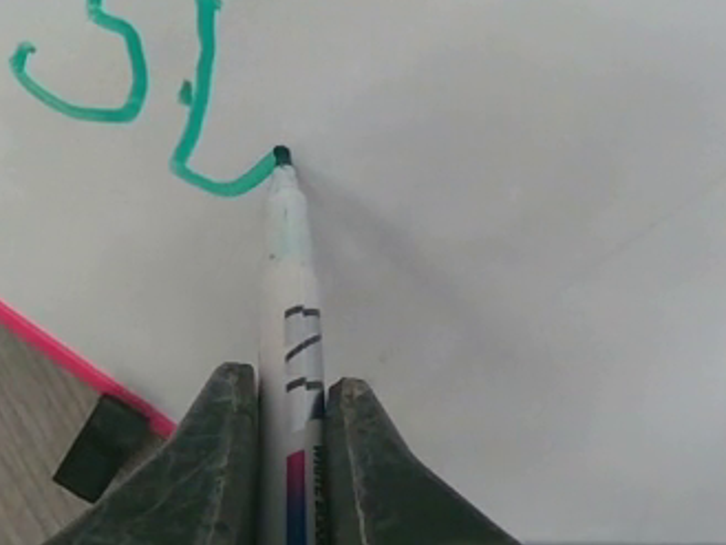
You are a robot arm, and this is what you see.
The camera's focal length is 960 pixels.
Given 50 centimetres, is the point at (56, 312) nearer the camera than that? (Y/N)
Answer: Y.
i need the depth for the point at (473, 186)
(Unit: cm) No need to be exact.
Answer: 17
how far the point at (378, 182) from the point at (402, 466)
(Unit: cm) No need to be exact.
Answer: 8
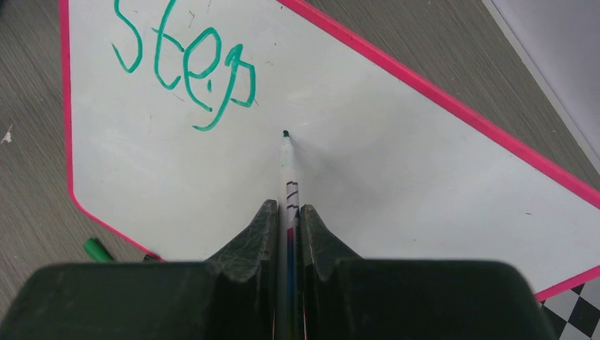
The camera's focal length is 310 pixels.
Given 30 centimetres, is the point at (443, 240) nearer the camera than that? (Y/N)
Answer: Y.
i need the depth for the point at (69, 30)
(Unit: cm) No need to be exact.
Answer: 19
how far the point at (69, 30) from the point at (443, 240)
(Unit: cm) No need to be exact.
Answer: 27
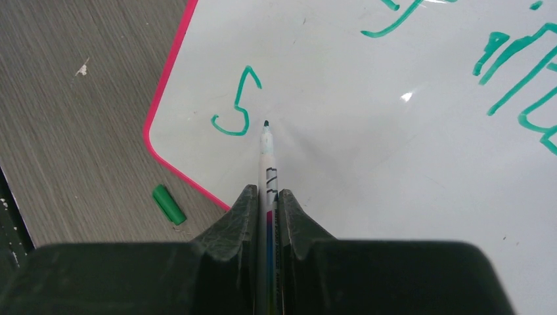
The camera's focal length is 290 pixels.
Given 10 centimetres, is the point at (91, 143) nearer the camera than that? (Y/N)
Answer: N.
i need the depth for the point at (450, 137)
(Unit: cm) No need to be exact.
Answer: 17
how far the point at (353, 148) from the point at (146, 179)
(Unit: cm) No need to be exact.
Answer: 20
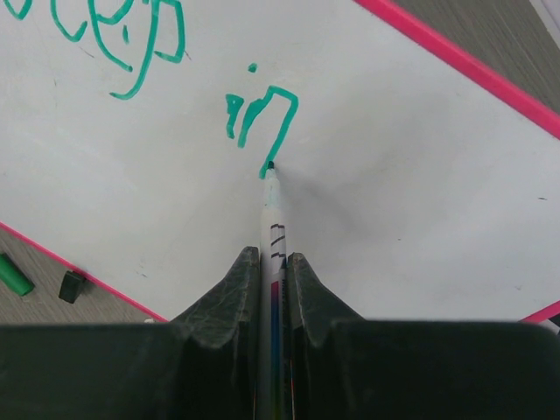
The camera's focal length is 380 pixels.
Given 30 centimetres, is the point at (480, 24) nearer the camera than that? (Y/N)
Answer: N.
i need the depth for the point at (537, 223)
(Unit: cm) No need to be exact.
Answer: 17
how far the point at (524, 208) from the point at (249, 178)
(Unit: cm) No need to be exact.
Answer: 13
